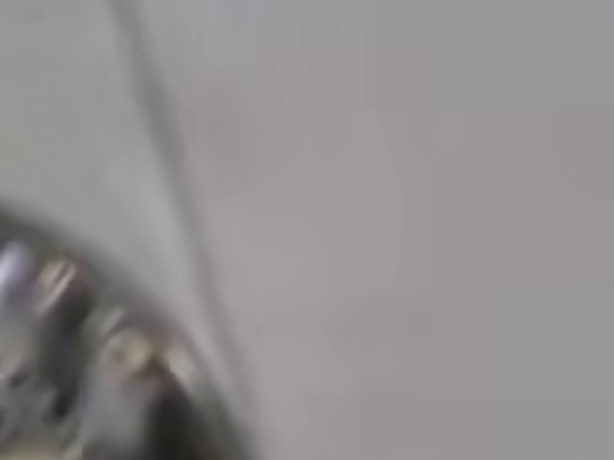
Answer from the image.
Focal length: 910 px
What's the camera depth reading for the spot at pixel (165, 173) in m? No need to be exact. 0.62
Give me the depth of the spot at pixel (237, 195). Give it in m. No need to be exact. 0.64
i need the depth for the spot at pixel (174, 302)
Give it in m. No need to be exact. 0.58
